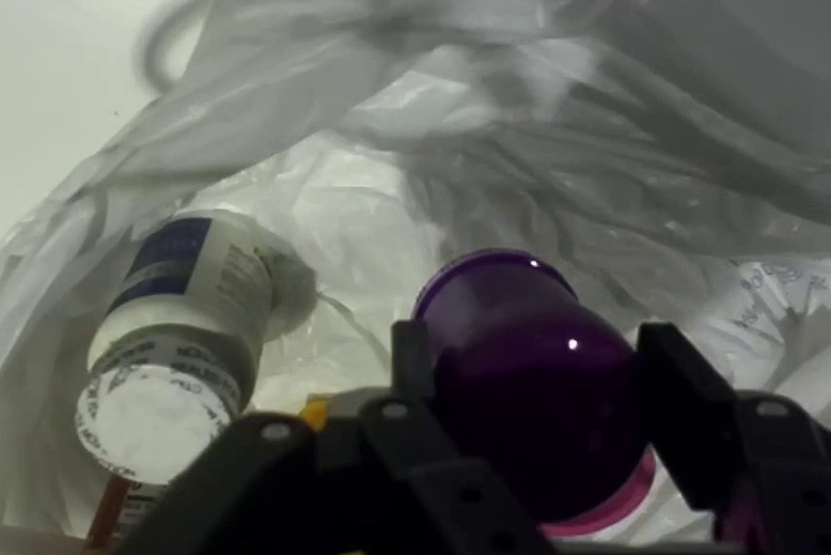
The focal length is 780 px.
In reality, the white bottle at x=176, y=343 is 0.046 m wide.
